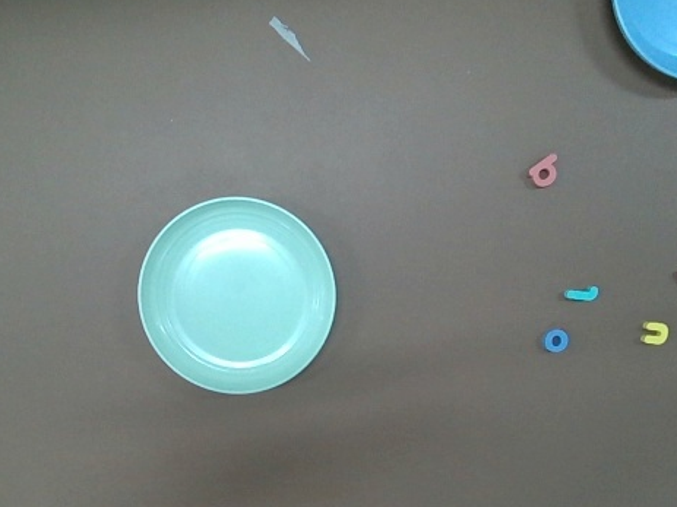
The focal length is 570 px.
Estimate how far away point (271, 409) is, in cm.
60.7
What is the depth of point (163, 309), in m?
0.579
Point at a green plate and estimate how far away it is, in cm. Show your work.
Pixel: (239, 295)
Edge pixels: (138, 295), (337, 295)
Apparent size = 337 - 138 = 199 px
Physical size ≈ 19.9 cm
Depth = focal length × physical size / apparent size = 570 × 19.9 / 199 = 57.0 cm
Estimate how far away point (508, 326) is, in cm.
60.0
